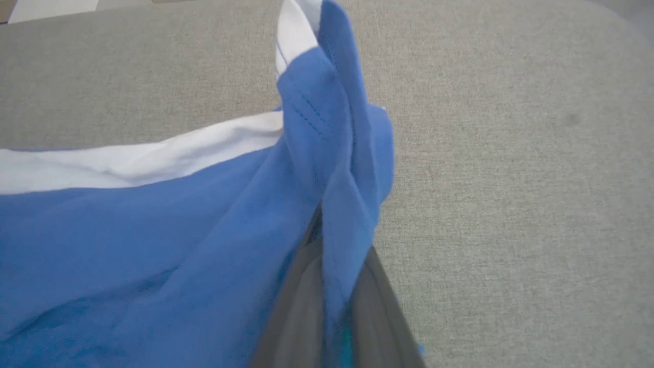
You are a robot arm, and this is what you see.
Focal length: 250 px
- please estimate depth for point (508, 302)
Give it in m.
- 0.144 metres
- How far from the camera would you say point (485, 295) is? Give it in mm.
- 145 millimetres
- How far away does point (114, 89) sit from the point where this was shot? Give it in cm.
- 18.6 centimetres
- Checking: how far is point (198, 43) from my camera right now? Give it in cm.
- 20.3 centimetres
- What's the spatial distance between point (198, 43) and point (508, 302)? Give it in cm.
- 28.6 centimetres
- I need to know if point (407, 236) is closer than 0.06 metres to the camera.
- nope
